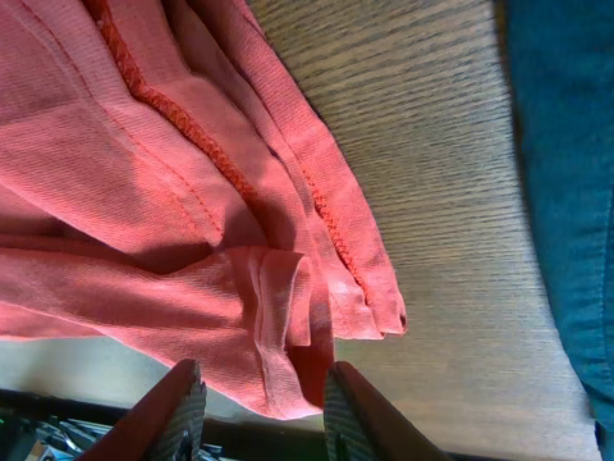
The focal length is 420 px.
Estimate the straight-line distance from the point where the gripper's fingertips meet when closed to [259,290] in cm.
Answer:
3.3

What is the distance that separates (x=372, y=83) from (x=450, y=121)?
21 millimetres

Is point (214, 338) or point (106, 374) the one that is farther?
point (106, 374)

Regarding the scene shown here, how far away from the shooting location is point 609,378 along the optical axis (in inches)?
6.27

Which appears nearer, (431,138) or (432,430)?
(431,138)

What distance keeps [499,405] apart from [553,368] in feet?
0.162

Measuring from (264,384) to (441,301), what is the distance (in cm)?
7.4

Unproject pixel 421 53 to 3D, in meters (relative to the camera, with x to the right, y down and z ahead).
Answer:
(0.024, -0.038, 0.092)

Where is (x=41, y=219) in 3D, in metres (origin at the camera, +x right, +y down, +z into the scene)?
(-0.101, -0.004, 0.148)

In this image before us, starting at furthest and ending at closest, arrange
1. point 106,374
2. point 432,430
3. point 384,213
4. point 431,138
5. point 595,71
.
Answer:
point 106,374, point 432,430, point 384,213, point 431,138, point 595,71

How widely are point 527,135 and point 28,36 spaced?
0.118m

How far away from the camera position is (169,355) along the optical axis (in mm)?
145

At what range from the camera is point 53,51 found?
92mm

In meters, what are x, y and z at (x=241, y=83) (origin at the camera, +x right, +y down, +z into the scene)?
(-0.016, -0.036, 0.099)

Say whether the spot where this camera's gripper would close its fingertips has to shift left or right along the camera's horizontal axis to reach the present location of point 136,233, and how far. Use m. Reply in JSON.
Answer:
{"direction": "left", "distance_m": 0.044}

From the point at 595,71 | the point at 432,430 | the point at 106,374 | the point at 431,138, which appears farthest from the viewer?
the point at 106,374

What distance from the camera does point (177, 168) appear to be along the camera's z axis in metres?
0.111

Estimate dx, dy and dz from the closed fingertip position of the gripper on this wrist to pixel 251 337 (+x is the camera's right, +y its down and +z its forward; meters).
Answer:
(-0.008, 0.000, 0.039)

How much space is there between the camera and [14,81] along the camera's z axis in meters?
0.100

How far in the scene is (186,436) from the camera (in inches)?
3.15

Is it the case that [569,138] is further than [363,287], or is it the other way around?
[363,287]

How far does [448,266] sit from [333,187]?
0.173 ft

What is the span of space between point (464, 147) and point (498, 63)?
0.88 inches

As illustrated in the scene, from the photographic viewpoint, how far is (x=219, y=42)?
0.313ft

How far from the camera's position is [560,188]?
10.4 centimetres

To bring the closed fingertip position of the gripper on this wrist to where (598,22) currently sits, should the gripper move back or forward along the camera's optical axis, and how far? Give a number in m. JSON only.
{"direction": "back", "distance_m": 0.017}

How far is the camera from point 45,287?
14.2 cm
